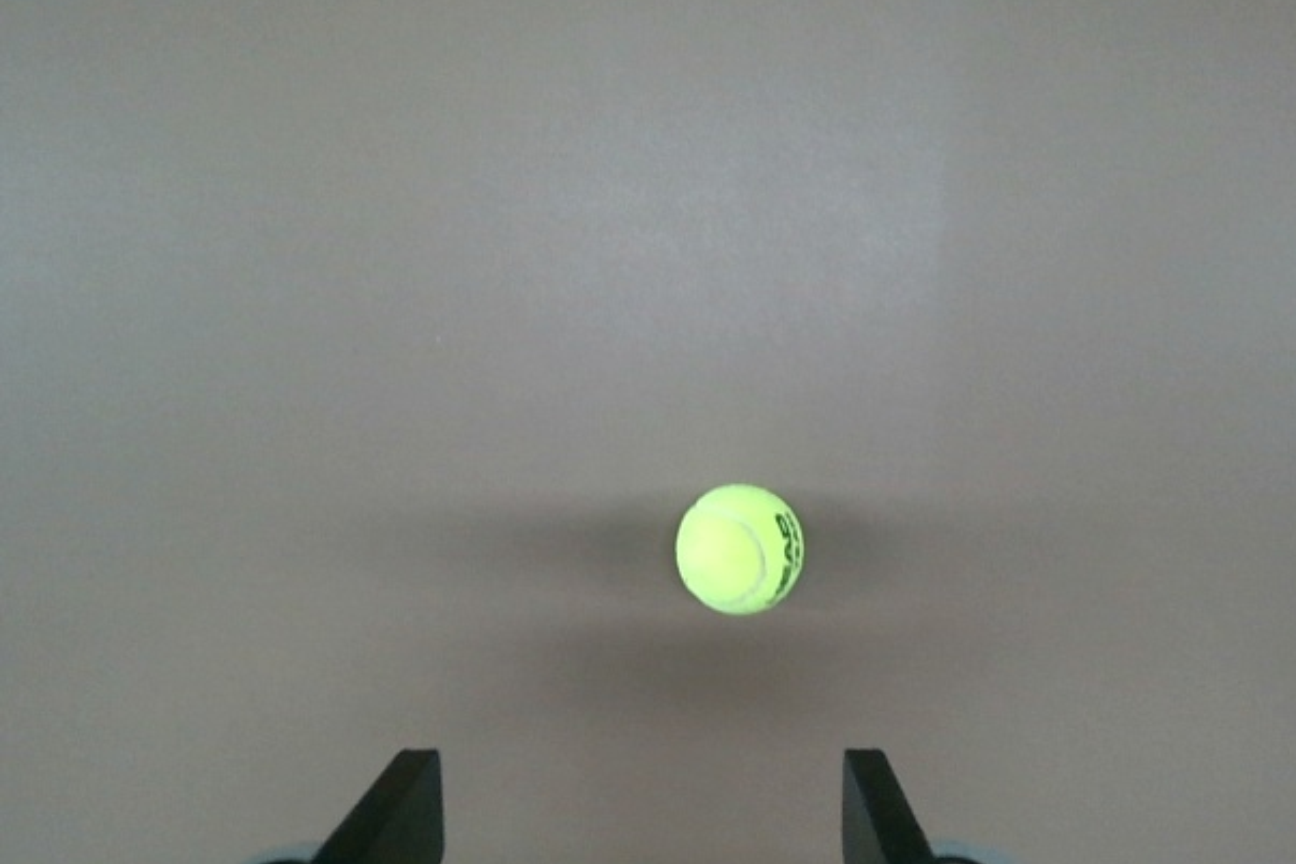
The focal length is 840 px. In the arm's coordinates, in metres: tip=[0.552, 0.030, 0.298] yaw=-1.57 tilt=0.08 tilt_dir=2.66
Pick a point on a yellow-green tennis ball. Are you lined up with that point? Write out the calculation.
Yellow-green tennis ball: pixel (738, 538)
Where the gripper would land: (693, 501)
Offset right in the picture ≈ 0.022 m
Offset up in the picture ≈ -0.013 m
Picture right, in the arm's axes = (cos(yaw), sin(yaw)) = (cos(-1.57), sin(-1.57)) = (0.001, -1.000)
Picture up, in the arm's axes = (-sin(yaw), cos(yaw)) = (1.000, 0.001)
Move = offset right · picture right + offset up · picture up = 0.022 · (0.001, -1.000) + (-0.013) · (1.000, 0.001) = (-0.013, -0.022) m
Target = tip + move = (0.552, 0.030) + (-0.013, -0.022) = (0.539, 0.008) m
Distance to move = √((-0.013)² + (-0.022)²) = 0.026 m
Lined up (within 0.02 m)? 0.026 ≥ 0.02, so no
